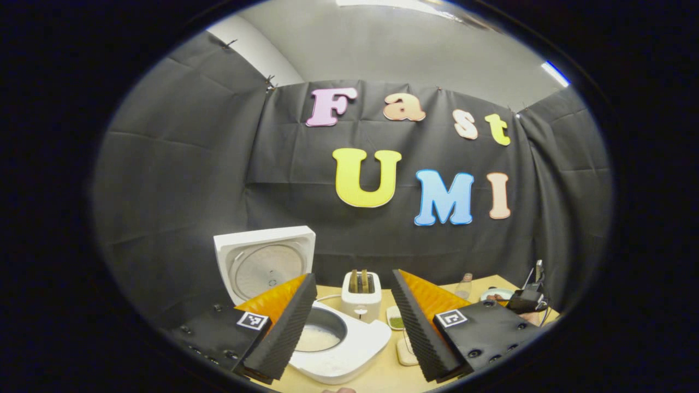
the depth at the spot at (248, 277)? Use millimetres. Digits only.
299
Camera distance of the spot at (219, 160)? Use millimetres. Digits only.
678
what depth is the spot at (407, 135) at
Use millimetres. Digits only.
877
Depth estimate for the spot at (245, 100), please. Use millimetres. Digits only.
775
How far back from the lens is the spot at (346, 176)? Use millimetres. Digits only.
882
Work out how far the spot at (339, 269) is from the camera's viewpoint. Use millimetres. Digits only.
847
